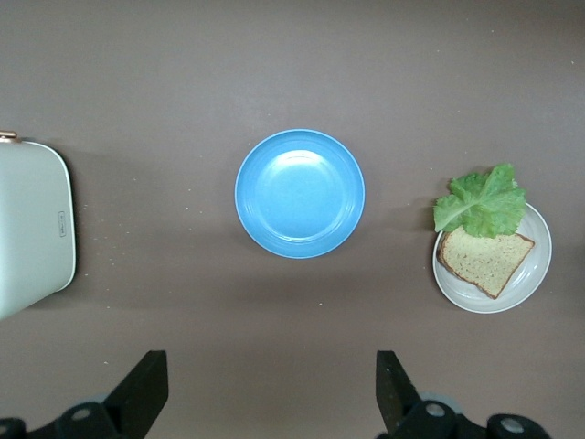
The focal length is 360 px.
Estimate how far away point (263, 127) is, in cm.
54.7
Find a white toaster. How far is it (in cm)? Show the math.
Pixel: (37, 228)
Edge pixels: (37, 144), (37, 300)
Apparent span = 300 - 144 = 156 px
Physical span: about 22.1 cm
Depth = focal length * physical span / apparent span = 360 * 22.1 / 156 = 51.0 cm
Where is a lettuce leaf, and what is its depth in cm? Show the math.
Pixel: (486, 203)
Edge pixels: (437, 200), (525, 200)
Apparent span = 525 - 437 = 88 px
Physical span: about 14.2 cm
Depth = focal length * physical span / apparent span = 360 * 14.2 / 88 = 58.1 cm
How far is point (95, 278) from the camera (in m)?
0.58
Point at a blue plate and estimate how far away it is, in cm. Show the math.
Pixel: (299, 182)
Edge pixels: (235, 193), (364, 193)
Apparent span = 364 - 235 = 129 px
Physical span: about 19.9 cm
Depth = focal length * physical span / apparent span = 360 * 19.9 / 129 = 55.5 cm
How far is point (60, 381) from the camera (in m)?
0.60
